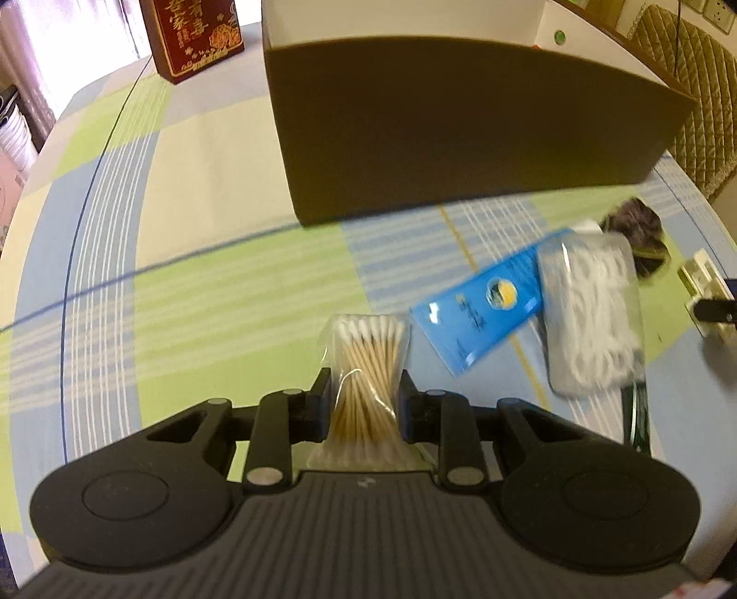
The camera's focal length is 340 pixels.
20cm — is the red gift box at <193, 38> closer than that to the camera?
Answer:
No
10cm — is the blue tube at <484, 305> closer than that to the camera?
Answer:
No
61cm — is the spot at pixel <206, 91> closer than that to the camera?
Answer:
Yes
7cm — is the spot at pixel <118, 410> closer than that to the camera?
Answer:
No
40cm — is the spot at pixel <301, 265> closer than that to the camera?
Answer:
Yes
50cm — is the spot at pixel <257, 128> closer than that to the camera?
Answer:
Yes
